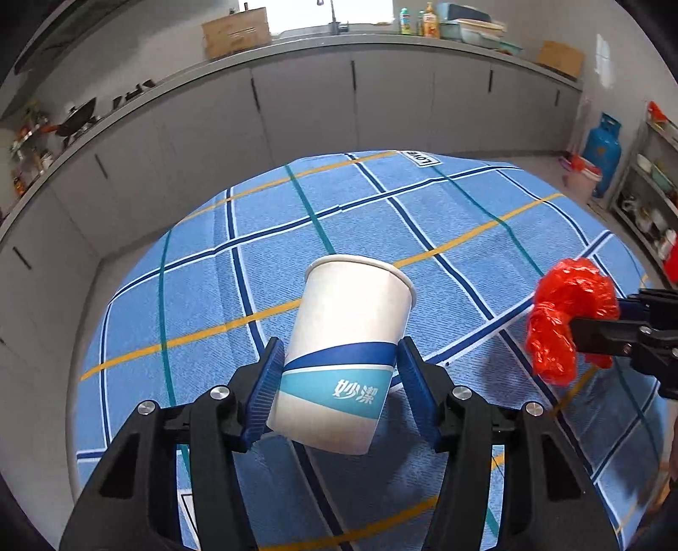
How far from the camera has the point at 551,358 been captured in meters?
0.087

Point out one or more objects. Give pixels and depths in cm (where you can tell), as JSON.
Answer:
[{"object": "white paper cup", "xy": [356, 305], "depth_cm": 11.0}, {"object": "blue checked tablecloth", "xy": [381, 211], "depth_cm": 23.4}, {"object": "blue gas cylinder", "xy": [601, 148]}, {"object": "bag", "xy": [563, 313]}, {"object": "counter", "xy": [339, 98], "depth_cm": 95.4}, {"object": "shelf rack", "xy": [653, 190]}]

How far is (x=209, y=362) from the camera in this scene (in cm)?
16.0

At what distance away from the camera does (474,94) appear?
1.032 meters

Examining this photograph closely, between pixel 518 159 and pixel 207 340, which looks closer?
pixel 207 340

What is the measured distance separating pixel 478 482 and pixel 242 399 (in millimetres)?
72

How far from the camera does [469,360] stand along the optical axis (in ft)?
0.483

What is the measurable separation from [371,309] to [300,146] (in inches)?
46.67

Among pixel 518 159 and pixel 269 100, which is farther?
pixel 518 159

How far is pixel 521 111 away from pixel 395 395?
1.924 m

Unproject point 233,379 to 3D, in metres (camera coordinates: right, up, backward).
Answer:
(-0.038, -0.036, -0.085)

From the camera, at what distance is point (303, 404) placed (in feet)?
0.310

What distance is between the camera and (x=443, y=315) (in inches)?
6.67

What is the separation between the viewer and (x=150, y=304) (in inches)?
7.30

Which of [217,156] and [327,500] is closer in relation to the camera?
[327,500]

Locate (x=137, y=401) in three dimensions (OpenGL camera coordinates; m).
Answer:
(-0.150, -0.091, -0.135)

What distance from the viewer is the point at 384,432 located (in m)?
0.128

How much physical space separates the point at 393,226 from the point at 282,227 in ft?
0.327
